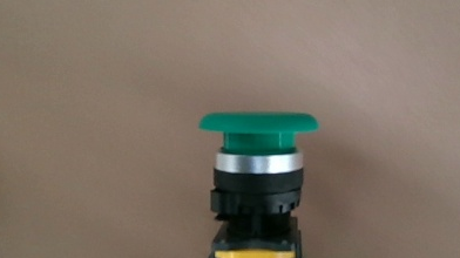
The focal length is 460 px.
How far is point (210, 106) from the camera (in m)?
0.404
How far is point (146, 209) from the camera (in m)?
0.419
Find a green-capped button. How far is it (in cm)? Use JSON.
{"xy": [250, 131], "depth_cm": 14.3}
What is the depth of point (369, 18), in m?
0.384
